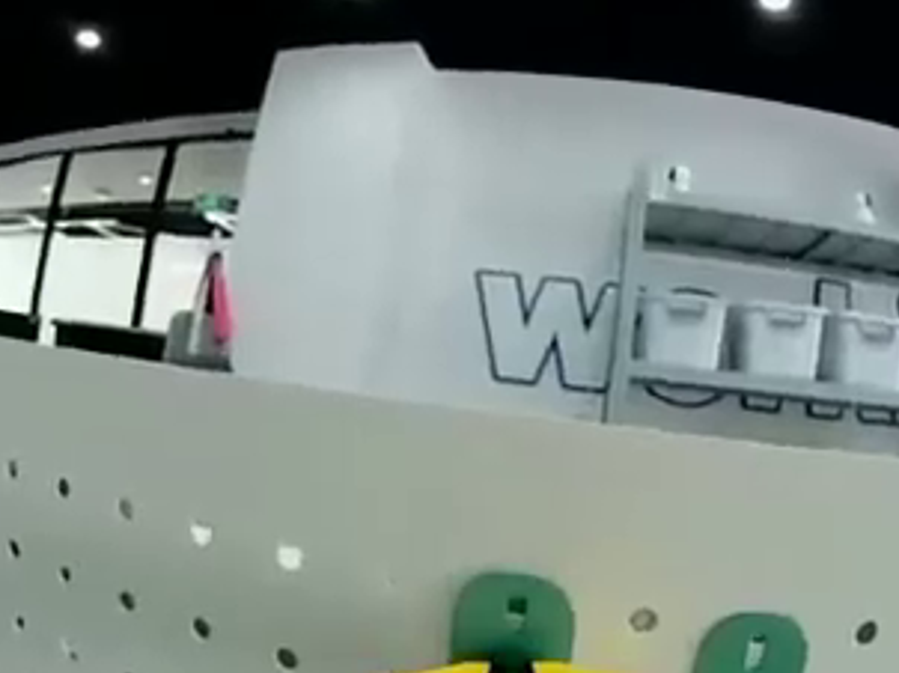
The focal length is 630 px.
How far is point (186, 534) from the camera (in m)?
0.135
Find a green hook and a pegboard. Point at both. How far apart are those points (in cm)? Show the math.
Green hook: at (510, 614), depth ≈ 12.3 cm
Pegboard: at (84, 588), depth ≈ 13.9 cm
Offset in the image plane ≈ 12.0 cm
Depth offset = 13.9 − 12.3 = 1.6 cm
Total distance = √(offset in the image plane² + depth offset²) = √(12.0² + 1.6²) = 12.1 cm
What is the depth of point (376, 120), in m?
2.479
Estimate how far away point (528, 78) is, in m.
2.626
